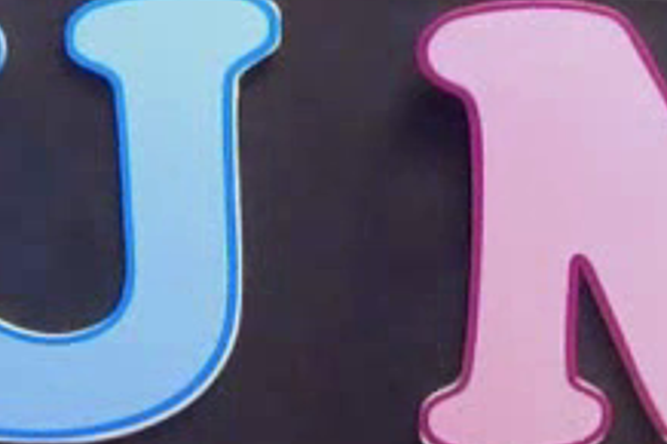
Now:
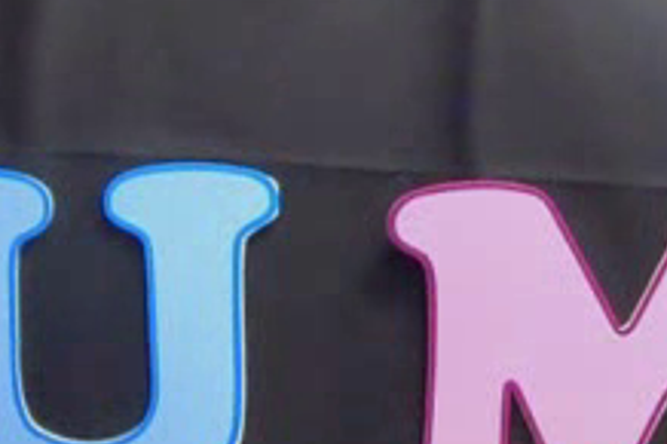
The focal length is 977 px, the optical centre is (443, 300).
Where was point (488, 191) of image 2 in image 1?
[548, 12]
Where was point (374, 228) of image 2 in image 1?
[403, 59]
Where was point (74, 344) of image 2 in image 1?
[35, 213]
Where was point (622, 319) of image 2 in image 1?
out of view
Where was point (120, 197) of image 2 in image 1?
[86, 30]
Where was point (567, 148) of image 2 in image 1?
out of view
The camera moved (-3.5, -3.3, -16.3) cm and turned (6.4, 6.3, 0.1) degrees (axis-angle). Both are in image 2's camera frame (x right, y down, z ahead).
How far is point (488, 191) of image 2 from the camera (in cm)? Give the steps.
Match in image 1: (548, 12)
Lens distortion: too large to triangulate
Depth by eye: about 73.3 cm
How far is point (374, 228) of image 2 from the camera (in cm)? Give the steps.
Match in image 1: (403, 59)
Lens distortion: too large to triangulate
Depth by eye: about 73.3 cm
